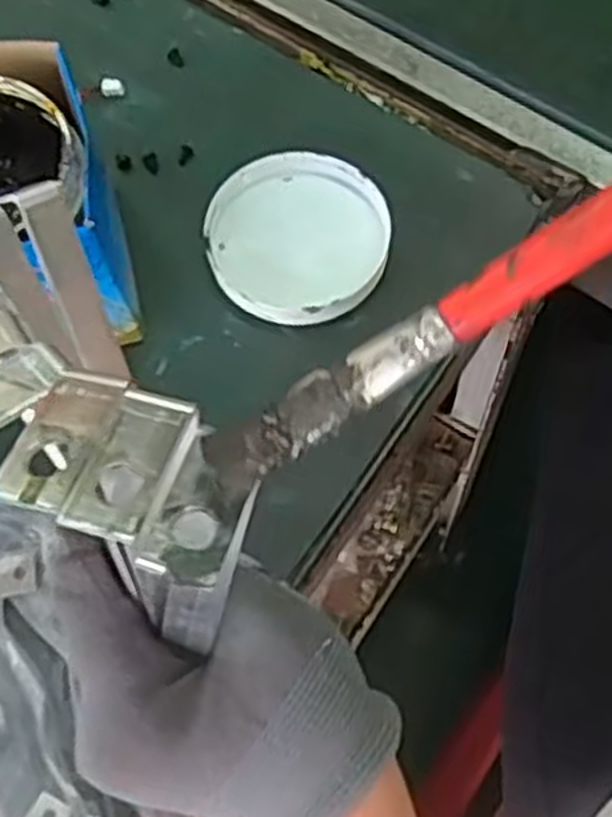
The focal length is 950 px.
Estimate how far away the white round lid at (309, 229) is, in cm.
45.9
